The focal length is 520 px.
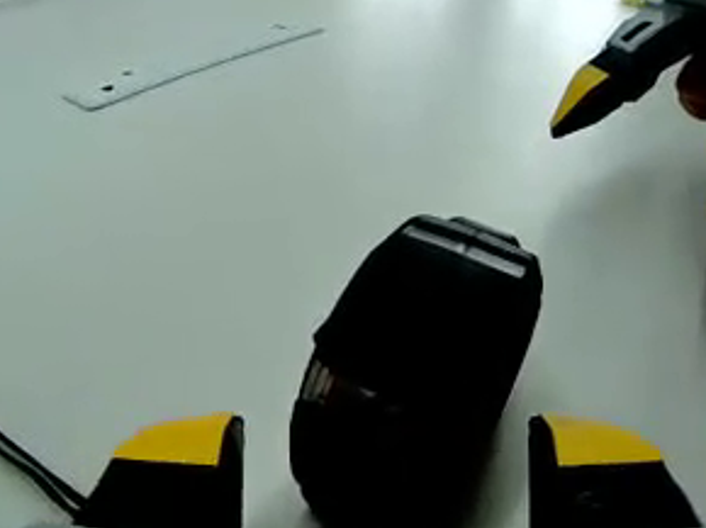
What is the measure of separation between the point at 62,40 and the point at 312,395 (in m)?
0.546

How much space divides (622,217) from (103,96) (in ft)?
1.265

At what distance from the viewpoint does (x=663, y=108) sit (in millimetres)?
459

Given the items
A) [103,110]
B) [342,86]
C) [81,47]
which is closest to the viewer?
[103,110]

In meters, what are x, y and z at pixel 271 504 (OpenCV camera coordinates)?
(-0.027, 0.077, 0.148)

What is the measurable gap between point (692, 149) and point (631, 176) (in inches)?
4.87

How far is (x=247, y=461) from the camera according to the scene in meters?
0.160

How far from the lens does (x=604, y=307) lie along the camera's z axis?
0.225 metres

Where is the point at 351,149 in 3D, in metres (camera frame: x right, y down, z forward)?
(-0.001, -0.072, 0.320)

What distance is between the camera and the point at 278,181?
286 millimetres

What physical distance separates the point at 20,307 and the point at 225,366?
0.331ft

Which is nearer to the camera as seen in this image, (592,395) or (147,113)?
(592,395)

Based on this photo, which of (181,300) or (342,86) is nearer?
(181,300)

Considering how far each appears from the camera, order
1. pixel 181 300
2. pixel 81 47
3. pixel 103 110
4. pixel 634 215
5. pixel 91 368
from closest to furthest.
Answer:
pixel 91 368 < pixel 181 300 < pixel 634 215 < pixel 103 110 < pixel 81 47

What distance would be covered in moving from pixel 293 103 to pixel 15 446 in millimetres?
303

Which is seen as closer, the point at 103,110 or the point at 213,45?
the point at 103,110

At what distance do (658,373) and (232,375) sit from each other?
177 millimetres

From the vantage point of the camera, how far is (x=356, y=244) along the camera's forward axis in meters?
0.250

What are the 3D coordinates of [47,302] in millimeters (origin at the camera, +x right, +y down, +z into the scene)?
(-135, 22, 198)

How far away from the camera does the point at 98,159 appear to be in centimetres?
28.8

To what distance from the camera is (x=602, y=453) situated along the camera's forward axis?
91 mm

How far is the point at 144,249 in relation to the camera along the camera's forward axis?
23.3 centimetres

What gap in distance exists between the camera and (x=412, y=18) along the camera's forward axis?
616mm
